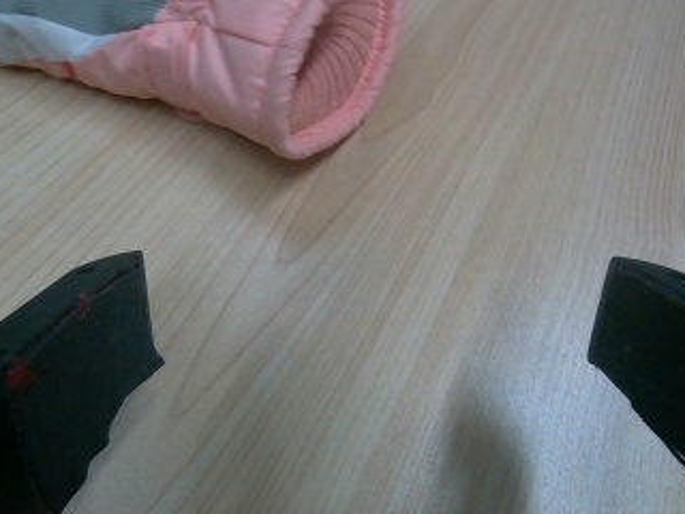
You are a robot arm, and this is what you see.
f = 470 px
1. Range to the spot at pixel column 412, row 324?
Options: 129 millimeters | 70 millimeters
129 millimeters
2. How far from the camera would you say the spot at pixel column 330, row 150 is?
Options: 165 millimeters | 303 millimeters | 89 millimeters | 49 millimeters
165 millimeters
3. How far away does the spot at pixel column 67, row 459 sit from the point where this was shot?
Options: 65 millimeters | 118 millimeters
65 millimeters
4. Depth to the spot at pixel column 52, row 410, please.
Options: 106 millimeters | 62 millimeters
62 millimeters
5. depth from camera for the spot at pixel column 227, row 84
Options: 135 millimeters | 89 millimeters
135 millimeters
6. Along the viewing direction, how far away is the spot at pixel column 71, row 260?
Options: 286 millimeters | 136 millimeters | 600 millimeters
136 millimeters
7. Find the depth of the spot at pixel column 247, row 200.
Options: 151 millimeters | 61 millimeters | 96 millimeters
151 millimeters
